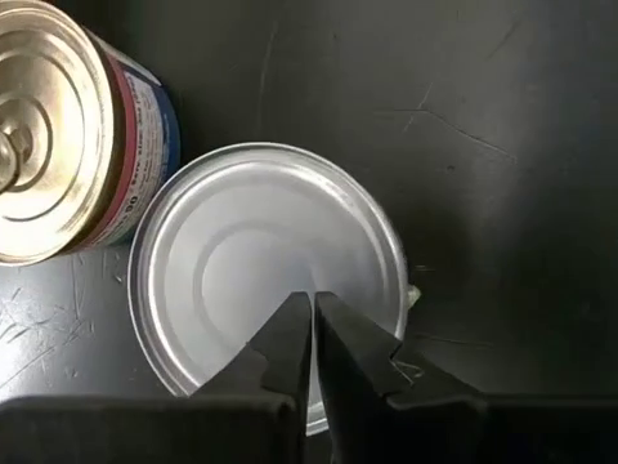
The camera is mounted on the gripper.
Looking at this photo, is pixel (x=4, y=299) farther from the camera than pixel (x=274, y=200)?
yes
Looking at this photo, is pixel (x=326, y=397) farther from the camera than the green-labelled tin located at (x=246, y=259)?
no
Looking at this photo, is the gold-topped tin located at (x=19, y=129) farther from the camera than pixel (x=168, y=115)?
no
